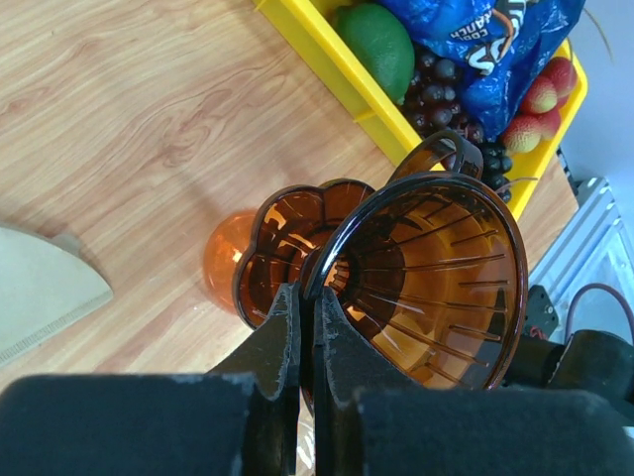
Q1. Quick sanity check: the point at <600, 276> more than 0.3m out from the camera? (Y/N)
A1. Y

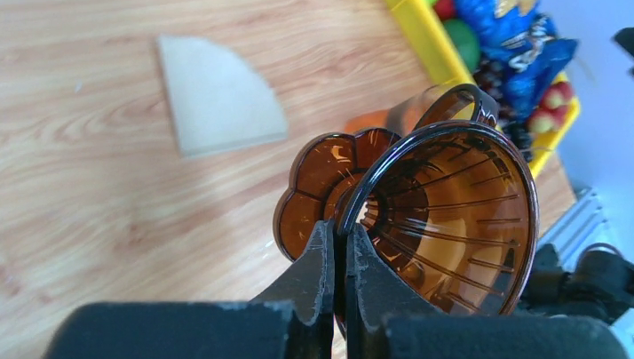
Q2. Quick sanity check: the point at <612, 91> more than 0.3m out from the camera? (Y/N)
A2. Y

